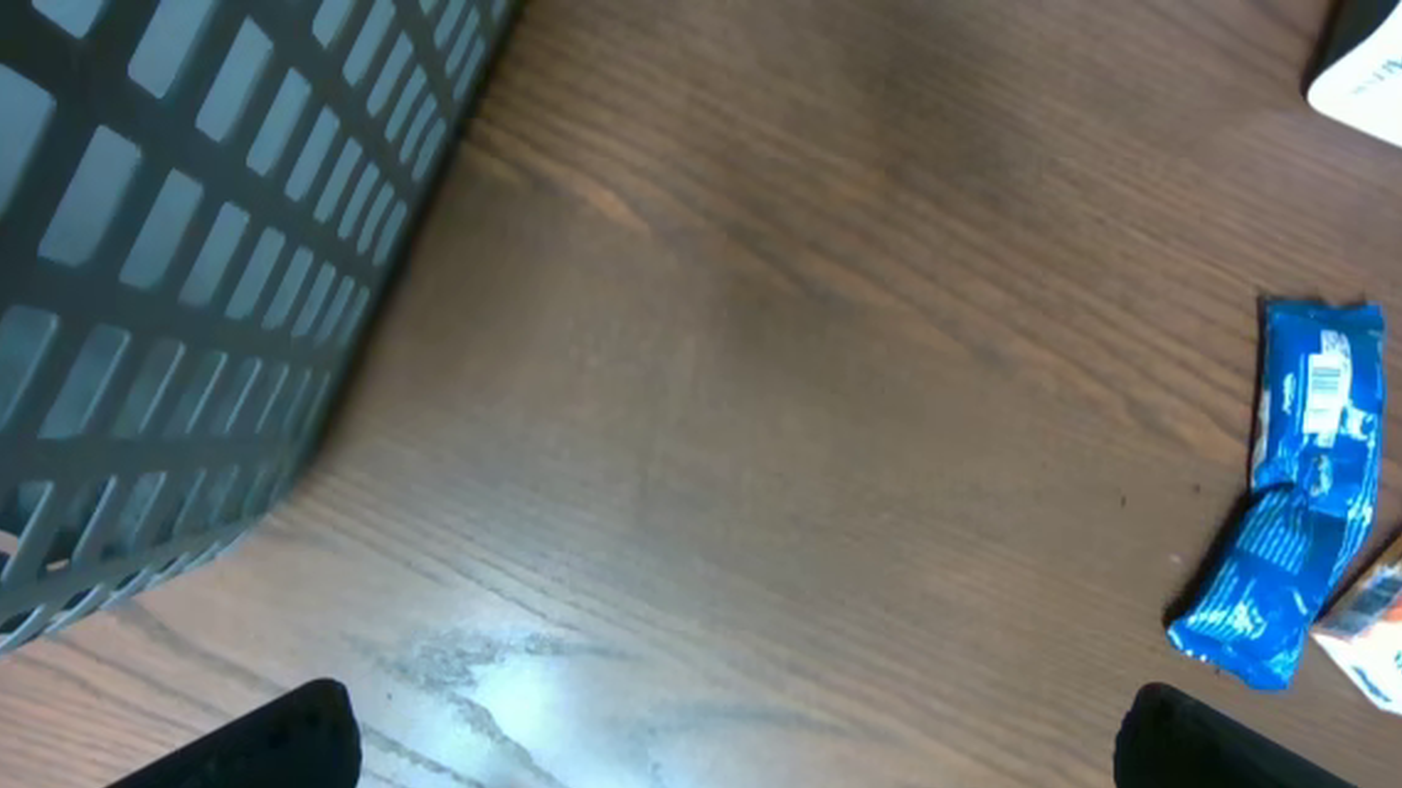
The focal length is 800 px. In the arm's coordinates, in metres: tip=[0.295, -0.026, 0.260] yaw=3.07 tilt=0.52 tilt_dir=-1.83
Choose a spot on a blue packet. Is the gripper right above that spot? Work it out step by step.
Blue packet: pixel (1294, 493)
Spot straight below the gripper: (664, 547)
Error right in the picture ≈ 0.296 m
Error up in the picture ≈ 0.028 m
Picture right, in the arm's axes = (cos(yaw), sin(yaw)) = (cos(3.07), sin(3.07)) = (-0.997, 0.072)
Picture up, in the arm's axes = (-sin(yaw), cos(yaw)) = (-0.072, -0.997)
Move = error right * picture right + error up * picture up = 0.296 * (-0.997, 0.072) + 0.028 * (-0.072, -0.997) = (-0.297, -0.007) m
New position = tip + move = (0.295, -0.026) + (-0.297, -0.007) = (-0.002, -0.033) m
Distance to move = sqrt((-0.297)^2 + (-0.007)^2) = 0.297 m
Lined up (within 0.02 m)? 0.297 >= 0.02, so no
